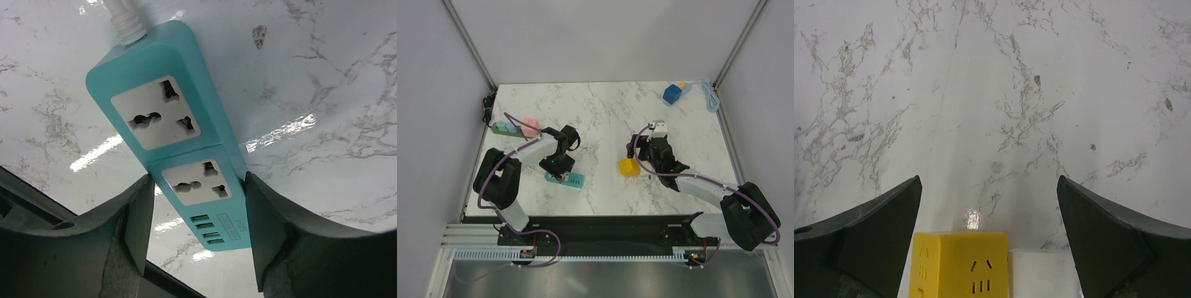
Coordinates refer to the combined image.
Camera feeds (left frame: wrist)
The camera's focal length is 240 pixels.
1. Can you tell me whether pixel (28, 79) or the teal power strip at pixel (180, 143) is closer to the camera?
teal power strip at pixel (180, 143)
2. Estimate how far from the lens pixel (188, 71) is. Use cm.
9.8
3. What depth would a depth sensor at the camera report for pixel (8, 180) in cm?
21.0
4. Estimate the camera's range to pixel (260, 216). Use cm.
10.7
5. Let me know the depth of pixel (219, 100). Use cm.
13.8
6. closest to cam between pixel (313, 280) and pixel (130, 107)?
pixel (313, 280)
